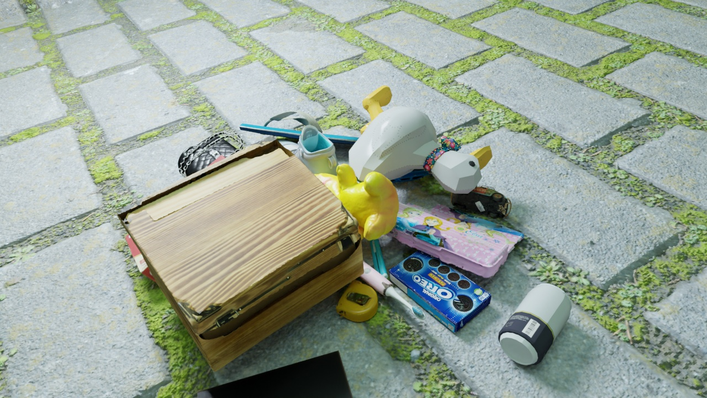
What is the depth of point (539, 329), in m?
0.697
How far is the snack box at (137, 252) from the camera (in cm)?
92.0
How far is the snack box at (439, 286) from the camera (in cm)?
81.6
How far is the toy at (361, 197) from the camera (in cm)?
88.5
